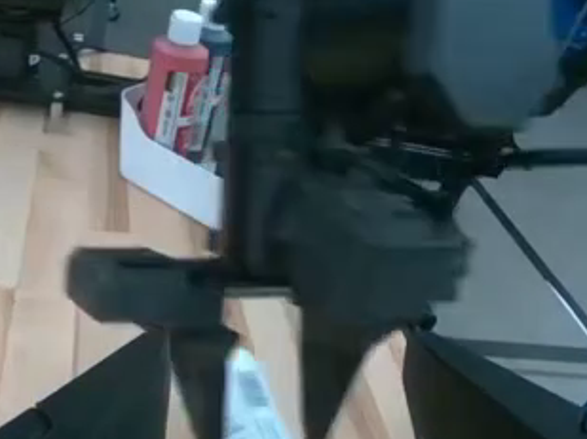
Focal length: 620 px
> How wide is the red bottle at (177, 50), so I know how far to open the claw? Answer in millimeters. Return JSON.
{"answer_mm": 45}
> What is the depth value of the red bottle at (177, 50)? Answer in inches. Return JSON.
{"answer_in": 20.9}
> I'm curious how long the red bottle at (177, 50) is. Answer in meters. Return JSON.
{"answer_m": 0.116}
